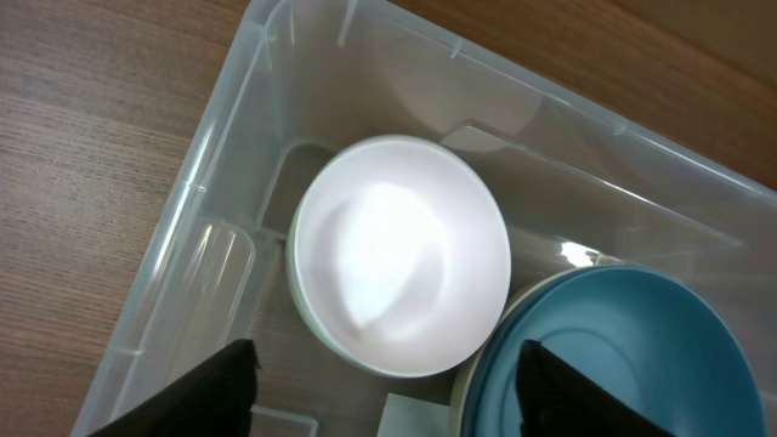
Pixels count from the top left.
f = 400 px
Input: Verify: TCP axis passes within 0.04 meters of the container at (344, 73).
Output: no
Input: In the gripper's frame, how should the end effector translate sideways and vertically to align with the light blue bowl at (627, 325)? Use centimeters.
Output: 16.0 centimeters right and 10.8 centimeters down
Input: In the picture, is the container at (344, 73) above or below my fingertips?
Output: above
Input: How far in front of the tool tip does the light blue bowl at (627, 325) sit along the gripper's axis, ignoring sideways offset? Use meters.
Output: approximately 0.134 meters
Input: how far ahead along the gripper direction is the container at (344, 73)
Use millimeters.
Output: approximately 120 millimeters
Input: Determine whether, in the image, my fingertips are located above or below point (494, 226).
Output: below
